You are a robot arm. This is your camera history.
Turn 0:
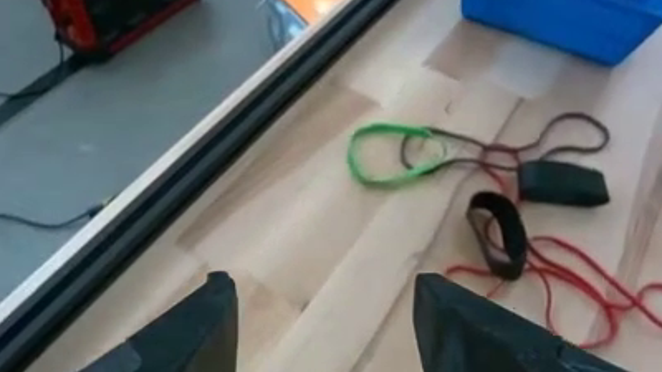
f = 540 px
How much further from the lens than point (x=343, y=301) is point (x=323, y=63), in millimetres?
The range offset of point (x=323, y=63) beyond point (x=343, y=301) is 101 mm.
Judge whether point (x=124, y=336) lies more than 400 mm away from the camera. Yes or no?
no
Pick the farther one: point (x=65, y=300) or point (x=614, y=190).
Comparing point (x=614, y=190) and point (x=65, y=300), the more distant object is point (x=614, y=190).
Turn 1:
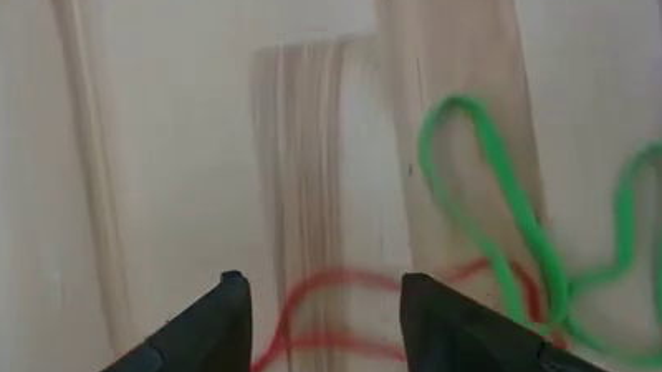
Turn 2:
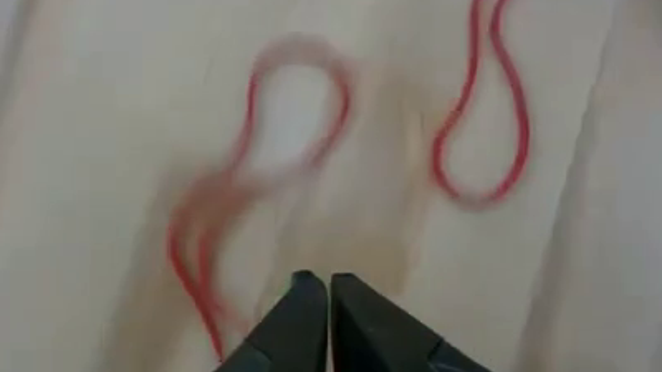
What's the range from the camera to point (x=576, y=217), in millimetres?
The distance from the camera to point (x=576, y=217) is 190 mm.
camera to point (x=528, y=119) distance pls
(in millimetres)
In this image, the depth of point (x=528, y=119) is roughly 190 mm.
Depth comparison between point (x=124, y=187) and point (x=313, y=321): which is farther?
Between point (x=124, y=187) and point (x=313, y=321), the more distant from the lens is point (x=124, y=187).
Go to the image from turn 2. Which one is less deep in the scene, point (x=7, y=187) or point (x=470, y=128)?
Of point (x=7, y=187) and point (x=470, y=128), the one in front from the camera's view is point (x=7, y=187).
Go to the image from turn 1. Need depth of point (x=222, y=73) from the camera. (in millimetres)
The distance between the lens and point (x=222, y=73) is 170 mm.
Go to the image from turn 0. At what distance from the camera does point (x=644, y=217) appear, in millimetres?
The range from the camera to point (x=644, y=217) is 350 mm.
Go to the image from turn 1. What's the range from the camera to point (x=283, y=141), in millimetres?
The distance between the lens and point (x=283, y=141) is 170 mm.
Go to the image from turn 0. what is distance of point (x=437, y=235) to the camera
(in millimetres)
The camera sees point (x=437, y=235) at a depth of 330 mm.
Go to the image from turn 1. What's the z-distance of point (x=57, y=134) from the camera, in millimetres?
The z-distance from the camera to point (x=57, y=134) is 166 mm.
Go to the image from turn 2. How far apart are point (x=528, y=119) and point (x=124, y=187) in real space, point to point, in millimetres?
Straight-line distance, point (x=528, y=119) to point (x=124, y=187): 137 mm.
